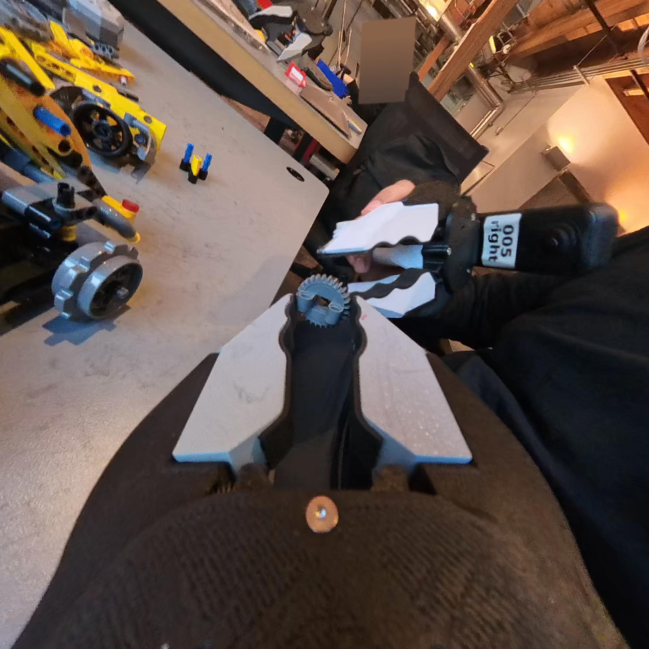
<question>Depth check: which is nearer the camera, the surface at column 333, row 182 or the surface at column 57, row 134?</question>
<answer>The surface at column 57, row 134, I think.</answer>
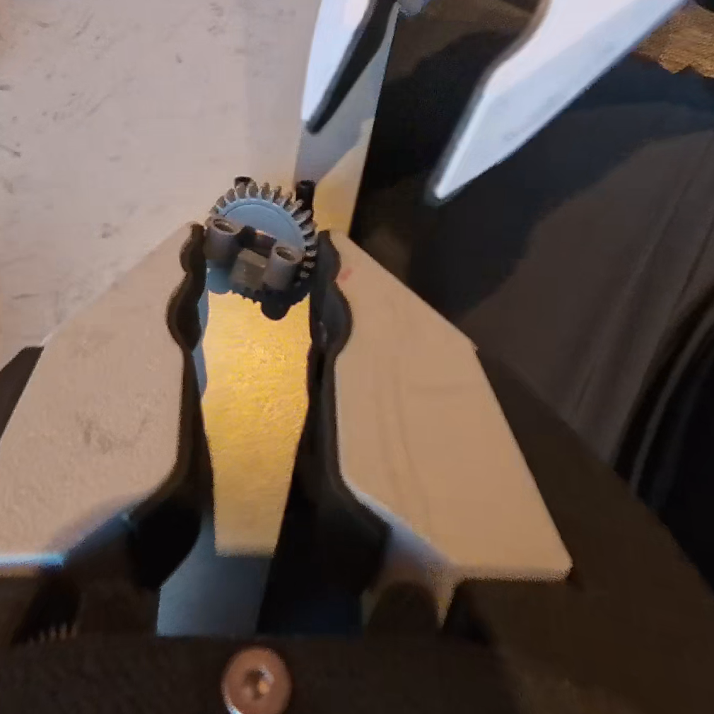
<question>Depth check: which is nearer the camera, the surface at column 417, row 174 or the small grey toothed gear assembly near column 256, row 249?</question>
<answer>The small grey toothed gear assembly near column 256, row 249, I think.</answer>
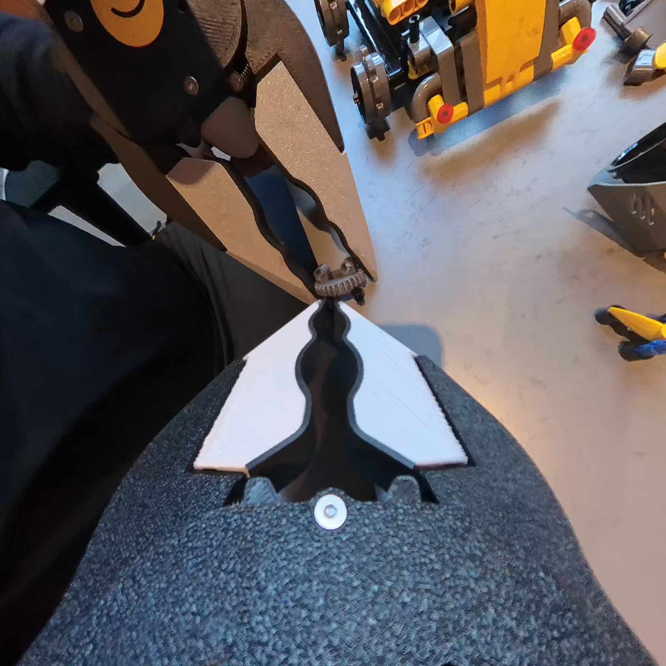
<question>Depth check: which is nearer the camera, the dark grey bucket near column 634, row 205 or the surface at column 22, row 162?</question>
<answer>The dark grey bucket near column 634, row 205, I think.</answer>
